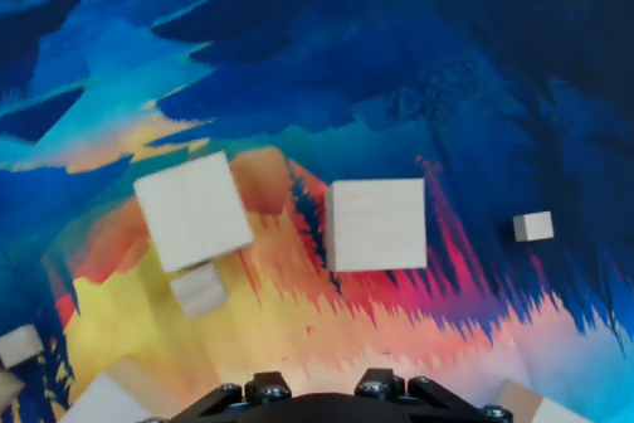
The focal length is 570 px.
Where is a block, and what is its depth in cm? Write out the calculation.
Location: (191, 207)
Edge pixels: (177, 166), (210, 258)
Span in pixels = √((210 - 177)² + (258 - 166)²) = 98 px
Physical span ≈ 6.2 cm
Depth = focal length × physical span / span in pixels = 570 × 6.2 / 98 = 36.1 cm
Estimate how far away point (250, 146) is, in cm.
42.4
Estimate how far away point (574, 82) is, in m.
0.450
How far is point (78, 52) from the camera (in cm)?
41.3
